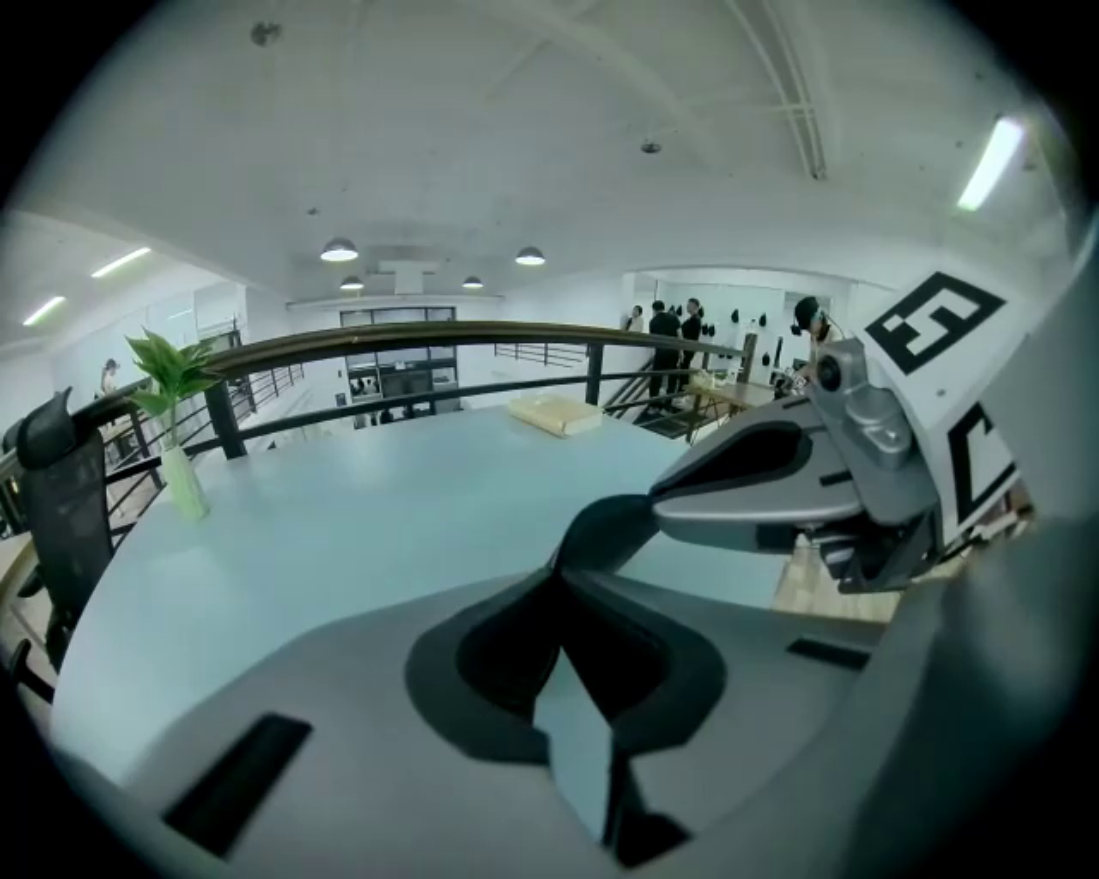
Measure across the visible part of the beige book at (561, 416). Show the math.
Actual size ≈ 24.5 cm
Edge pixels: (508, 403), (597, 425)
Size in the image = √((597 − 508)² + (425 − 403)²) = 92 px
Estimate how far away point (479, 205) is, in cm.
328.0
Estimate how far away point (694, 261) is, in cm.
294.2
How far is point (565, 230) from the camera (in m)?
4.02
